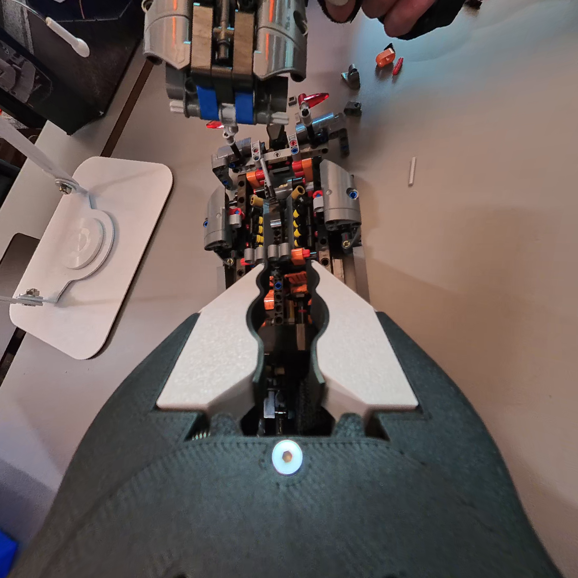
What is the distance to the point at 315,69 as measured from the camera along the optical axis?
24.8 cm

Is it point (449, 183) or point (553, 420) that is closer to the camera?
point (553, 420)

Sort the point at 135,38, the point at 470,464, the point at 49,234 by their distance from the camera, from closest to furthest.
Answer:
the point at 470,464 → the point at 49,234 → the point at 135,38

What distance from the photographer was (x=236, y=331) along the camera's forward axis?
8.5cm

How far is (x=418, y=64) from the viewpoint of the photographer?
0.216 metres

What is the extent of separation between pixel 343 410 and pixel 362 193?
0.183 metres

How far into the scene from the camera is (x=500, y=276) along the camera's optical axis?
0.162 m

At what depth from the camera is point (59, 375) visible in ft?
0.820

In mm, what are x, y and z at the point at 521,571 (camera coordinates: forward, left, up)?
(37, -35, -43)

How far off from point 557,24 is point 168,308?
1.302ft

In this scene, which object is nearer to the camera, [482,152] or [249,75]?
[249,75]

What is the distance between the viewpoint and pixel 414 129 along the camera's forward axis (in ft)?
0.666

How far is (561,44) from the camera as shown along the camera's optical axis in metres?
0.185

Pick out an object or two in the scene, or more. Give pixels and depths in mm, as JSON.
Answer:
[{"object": "white rod", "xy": [412, 171], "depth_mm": 192}, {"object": "silver-and-blue sub-assembly", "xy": [225, 62], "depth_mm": 100}]

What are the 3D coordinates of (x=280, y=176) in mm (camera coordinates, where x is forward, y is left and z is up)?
(210, 7, 98)

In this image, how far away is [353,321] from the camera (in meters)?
0.089

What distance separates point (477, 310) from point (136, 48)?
53.5 cm

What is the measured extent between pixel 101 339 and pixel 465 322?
0.315m
